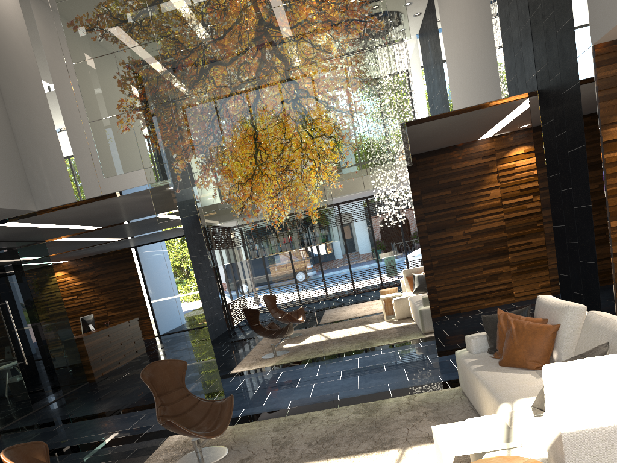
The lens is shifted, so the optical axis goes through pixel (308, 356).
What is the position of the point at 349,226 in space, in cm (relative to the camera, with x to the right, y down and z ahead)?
(50, -157, 626)

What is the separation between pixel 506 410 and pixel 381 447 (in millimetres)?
1143

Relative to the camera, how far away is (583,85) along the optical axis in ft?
15.4

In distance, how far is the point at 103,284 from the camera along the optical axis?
51.8 feet

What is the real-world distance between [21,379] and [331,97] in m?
6.52

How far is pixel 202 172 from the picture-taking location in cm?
539

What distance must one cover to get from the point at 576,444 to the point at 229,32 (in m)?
4.94

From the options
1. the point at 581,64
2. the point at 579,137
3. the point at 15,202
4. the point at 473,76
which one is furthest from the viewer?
the point at 15,202

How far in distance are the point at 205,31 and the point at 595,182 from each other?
158 inches

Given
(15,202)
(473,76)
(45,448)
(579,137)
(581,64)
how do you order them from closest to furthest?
(45,448) < (581,64) < (579,137) < (473,76) < (15,202)

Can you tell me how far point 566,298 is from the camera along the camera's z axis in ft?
19.9

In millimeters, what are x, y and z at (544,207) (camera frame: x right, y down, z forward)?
(2821, -1772, 6196)

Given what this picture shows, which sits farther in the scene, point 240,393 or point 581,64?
point 240,393

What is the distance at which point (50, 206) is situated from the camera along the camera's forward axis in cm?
655

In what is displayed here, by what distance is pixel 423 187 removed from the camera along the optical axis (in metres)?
8.84

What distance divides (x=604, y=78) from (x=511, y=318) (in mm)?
2299

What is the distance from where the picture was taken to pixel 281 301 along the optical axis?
654 cm

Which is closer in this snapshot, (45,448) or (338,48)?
(45,448)

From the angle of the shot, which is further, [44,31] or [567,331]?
[44,31]

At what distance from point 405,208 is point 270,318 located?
212cm

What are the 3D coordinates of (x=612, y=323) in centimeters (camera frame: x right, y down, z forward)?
(181, -20, 310)

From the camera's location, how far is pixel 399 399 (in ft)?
17.0

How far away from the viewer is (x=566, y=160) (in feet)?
17.6
